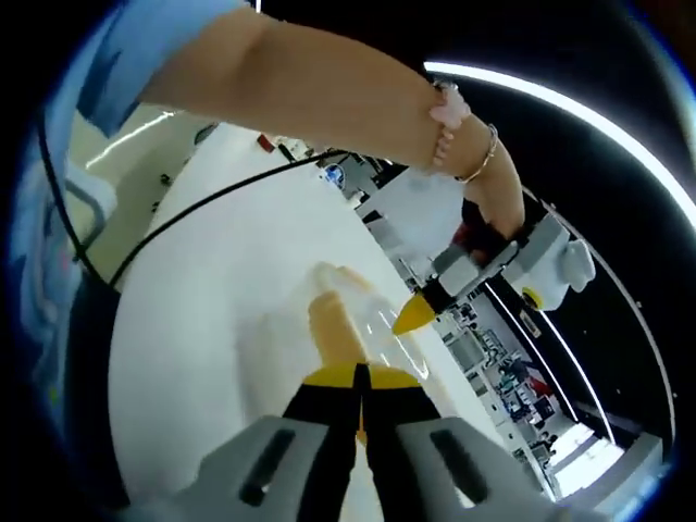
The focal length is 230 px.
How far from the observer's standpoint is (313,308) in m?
0.160

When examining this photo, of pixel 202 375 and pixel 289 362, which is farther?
pixel 289 362

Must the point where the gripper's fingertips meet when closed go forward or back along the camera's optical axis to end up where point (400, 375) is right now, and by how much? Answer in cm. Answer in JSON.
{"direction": "back", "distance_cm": 3.4}

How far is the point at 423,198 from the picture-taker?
3241 mm

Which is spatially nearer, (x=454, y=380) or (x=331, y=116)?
(x=331, y=116)

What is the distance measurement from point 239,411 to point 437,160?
0.710 feet

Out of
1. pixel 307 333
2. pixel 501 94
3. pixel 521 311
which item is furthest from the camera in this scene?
pixel 521 311

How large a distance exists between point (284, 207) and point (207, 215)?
25.2cm

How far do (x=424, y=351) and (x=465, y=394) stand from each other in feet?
1.035

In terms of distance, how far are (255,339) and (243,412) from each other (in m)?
0.069

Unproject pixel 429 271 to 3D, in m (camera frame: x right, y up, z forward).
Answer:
(0.890, -0.096, 2.917)

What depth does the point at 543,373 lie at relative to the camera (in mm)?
3426

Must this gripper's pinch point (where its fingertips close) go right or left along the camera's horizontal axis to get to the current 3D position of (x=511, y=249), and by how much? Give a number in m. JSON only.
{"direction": "right", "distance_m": 0.107}

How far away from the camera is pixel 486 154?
5.52 inches

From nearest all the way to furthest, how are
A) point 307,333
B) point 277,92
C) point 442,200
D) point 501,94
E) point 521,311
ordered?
point 277,92 → point 307,333 → point 501,94 → point 442,200 → point 521,311

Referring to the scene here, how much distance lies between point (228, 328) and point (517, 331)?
5584 millimetres

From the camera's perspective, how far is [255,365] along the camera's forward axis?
15.0cm

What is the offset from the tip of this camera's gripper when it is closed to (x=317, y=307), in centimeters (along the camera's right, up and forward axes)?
(-4.3, 2.4, 3.2)

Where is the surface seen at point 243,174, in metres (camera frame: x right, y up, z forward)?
(-0.224, 0.170, 0.369)

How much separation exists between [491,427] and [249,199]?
1115 mm

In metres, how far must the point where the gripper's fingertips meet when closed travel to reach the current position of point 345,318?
0.039

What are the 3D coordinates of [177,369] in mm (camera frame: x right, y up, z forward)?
(-110, -63, 93)

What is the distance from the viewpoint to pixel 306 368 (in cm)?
19.6

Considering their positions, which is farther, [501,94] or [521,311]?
[521,311]

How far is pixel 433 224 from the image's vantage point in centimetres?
317.0

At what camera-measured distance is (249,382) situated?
13.4 centimetres

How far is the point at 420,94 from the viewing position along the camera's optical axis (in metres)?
0.112
